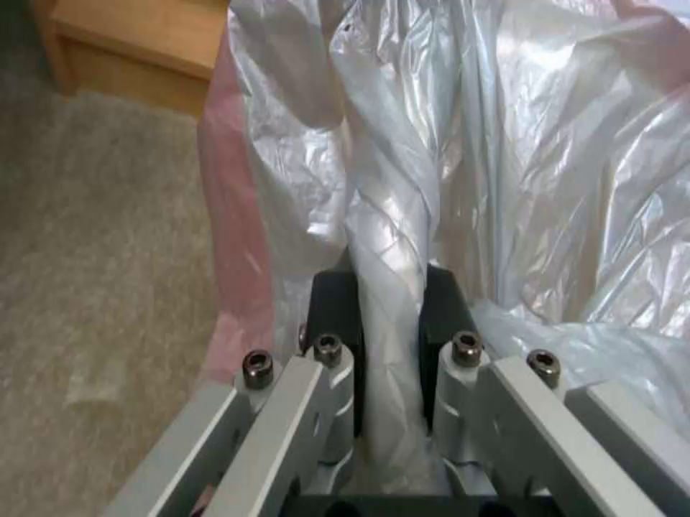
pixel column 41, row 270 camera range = 0.33 meters
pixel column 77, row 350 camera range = 0.32 meters
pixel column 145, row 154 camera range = 0.40 meters
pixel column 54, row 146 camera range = 0.37 meters
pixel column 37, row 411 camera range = 0.30 meters
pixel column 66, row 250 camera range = 0.35 meters
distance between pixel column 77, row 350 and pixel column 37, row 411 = 0.04 meters
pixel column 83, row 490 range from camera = 0.29 meters
